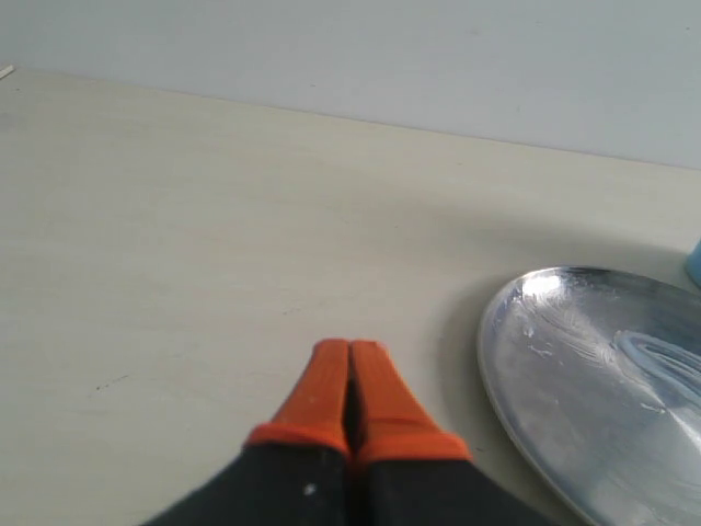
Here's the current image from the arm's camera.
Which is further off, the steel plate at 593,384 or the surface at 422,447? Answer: Of the two, the steel plate at 593,384 and the surface at 422,447, the farther is the steel plate at 593,384.
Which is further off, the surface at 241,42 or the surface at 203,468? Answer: Of the two, the surface at 241,42 and the surface at 203,468, the farther is the surface at 241,42.
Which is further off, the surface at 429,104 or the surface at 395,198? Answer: Of the two, the surface at 429,104 and the surface at 395,198, the farther is the surface at 429,104.
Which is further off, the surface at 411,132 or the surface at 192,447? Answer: Of the two, the surface at 411,132 and the surface at 192,447, the farther is the surface at 411,132.
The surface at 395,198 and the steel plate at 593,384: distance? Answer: The Euclidean distance from the surface at 395,198 to the steel plate at 593,384 measures 0.243 metres.
